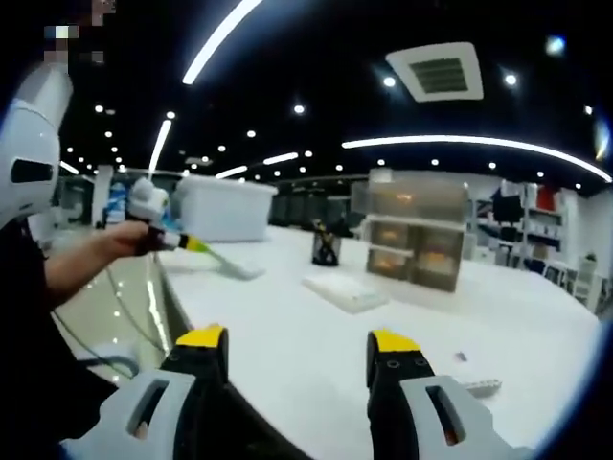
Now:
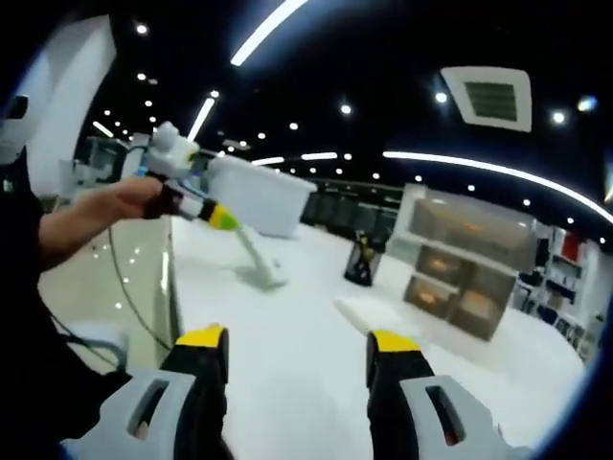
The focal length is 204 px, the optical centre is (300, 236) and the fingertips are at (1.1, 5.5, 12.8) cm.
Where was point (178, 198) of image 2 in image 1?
[161, 234]
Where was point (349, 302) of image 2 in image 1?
[316, 281]
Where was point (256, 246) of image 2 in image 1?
[229, 259]
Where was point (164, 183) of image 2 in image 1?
[149, 225]
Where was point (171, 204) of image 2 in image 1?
[156, 240]
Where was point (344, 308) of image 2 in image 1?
[312, 286]
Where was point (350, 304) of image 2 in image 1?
[317, 282]
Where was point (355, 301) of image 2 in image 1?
[322, 279]
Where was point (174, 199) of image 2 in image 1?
[158, 236]
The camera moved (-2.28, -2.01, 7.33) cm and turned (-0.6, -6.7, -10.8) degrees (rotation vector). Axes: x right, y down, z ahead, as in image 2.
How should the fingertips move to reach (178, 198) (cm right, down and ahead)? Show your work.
Same point in image 1: (161, 234)
Lens distortion: too large to triangulate
Depth ≈ 24.8 cm
Right of the camera ≈ -17.3 cm
Down from the camera ≈ -5.4 cm
Offset = (right, down, depth) − fingertips = (-17.3, -5.4, 24.8) − (1.1, 5.5, 12.8) = (-18.4, -10.9, 12.0) cm
Between the fingers? no
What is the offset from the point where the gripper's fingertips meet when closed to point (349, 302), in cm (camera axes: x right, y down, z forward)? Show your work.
Same point in image 1: (316, 281)
Lens distortion: too large to triangulate
Depth ≈ 30.3 cm
Right of the camera ≈ 7.6 cm
Down from the camera ≈ 10.4 cm
Offset = (right, down, depth) − fingertips = (7.6, 10.4, 30.3) − (1.1, 5.5, 12.8) = (6.5, 4.9, 17.5) cm
Between the fingers? no
